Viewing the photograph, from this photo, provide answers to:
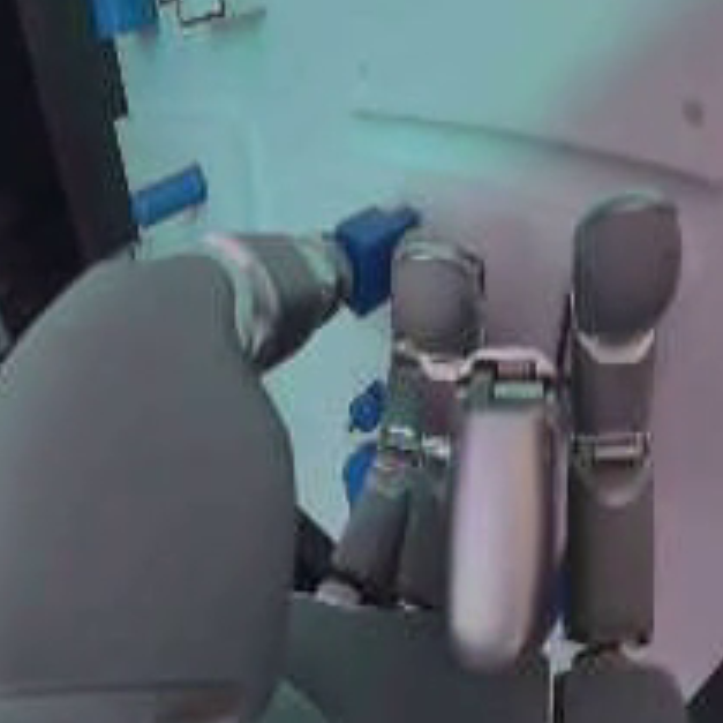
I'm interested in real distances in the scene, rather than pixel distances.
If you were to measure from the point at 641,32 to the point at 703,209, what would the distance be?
0.113 ft

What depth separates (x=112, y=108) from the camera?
0.26 metres

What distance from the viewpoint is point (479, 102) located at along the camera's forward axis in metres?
0.12

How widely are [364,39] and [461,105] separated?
0.04 m

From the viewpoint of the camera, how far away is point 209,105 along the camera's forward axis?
18.9cm

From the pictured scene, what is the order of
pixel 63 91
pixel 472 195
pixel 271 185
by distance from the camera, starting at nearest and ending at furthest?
1. pixel 472 195
2. pixel 271 185
3. pixel 63 91

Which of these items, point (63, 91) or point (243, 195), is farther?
point (63, 91)

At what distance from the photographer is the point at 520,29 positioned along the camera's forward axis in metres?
0.10

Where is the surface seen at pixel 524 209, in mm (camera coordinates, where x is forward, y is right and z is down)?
(121, 44, -32)

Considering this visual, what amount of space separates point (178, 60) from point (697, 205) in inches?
8.20

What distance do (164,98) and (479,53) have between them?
6.67 inches

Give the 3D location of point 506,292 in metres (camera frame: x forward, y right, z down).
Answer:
(0.133, 0.042, -0.016)

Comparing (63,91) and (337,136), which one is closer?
(337,136)

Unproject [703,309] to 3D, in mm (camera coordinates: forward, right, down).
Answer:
(101, 85, -9)

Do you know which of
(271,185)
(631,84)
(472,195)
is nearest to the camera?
(631,84)

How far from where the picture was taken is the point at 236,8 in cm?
14.0

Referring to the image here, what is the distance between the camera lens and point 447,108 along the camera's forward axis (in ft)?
0.40

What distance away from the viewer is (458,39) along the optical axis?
111mm

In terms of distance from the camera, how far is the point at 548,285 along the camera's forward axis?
12.4cm

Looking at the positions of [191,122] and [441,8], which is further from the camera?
[191,122]

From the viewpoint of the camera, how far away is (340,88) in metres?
0.14

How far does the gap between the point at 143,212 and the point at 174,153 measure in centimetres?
4.0

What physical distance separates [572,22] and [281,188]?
117 millimetres
